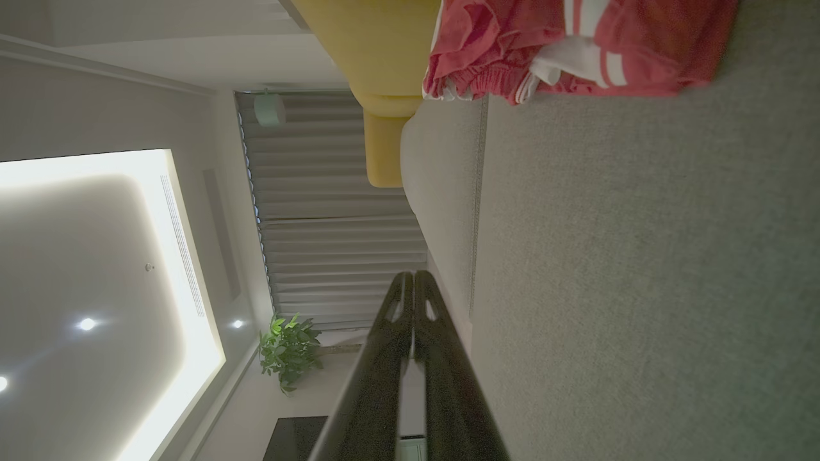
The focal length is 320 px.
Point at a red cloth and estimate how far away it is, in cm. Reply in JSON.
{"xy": [664, 36], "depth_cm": 9.4}
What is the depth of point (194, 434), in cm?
286.3
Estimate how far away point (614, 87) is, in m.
0.136
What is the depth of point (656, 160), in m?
0.129
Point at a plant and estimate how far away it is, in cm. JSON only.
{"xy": [289, 343], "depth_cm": 337.0}
